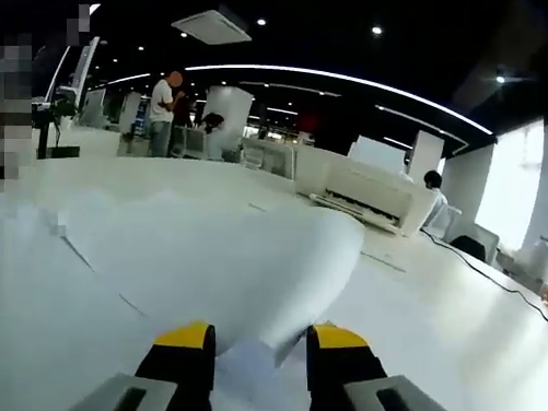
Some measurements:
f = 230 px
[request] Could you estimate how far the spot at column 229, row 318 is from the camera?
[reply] 12.7 cm.
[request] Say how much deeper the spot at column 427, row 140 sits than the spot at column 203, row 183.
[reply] Approximately 404.2 cm.
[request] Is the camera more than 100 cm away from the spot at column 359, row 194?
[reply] no
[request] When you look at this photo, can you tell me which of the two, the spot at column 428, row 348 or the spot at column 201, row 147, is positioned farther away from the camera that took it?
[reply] the spot at column 201, row 147
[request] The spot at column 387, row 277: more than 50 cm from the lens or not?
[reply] no
